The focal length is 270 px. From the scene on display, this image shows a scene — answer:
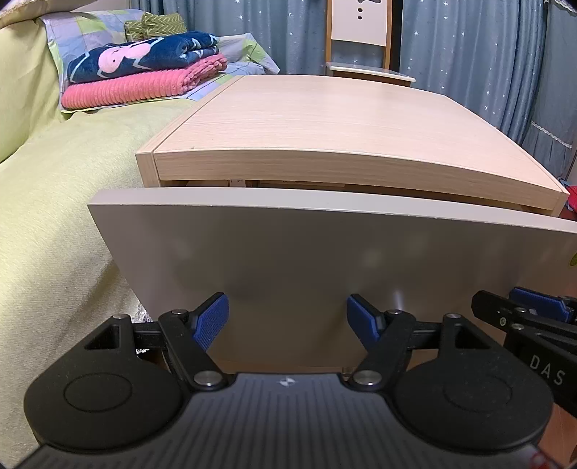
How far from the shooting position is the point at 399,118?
0.775 feet

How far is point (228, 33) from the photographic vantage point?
4.005 ft

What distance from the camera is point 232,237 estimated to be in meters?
0.127

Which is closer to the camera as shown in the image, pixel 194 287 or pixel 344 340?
pixel 194 287

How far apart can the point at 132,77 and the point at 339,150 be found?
758mm

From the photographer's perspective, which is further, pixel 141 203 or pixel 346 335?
pixel 346 335

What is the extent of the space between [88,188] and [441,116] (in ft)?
1.505

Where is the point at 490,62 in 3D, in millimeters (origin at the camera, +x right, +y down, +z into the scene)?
(1271, -1083, 1089)

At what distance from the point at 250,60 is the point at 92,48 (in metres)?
0.834

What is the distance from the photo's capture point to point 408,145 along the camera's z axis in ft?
0.595

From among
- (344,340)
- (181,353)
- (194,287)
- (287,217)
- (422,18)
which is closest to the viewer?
(181,353)

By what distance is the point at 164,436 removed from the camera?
0.126ft

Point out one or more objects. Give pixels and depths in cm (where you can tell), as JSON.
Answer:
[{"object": "green-covered bed", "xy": [53, 216]}, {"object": "light wood nightstand", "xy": [324, 118], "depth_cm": 21.8}]

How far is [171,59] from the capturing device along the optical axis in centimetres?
57.9

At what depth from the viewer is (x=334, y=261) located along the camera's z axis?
0.132 meters

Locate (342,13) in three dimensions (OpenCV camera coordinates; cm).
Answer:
(28.9, -119.9, 108.9)

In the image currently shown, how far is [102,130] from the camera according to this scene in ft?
1.336

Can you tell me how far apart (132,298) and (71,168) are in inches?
9.23
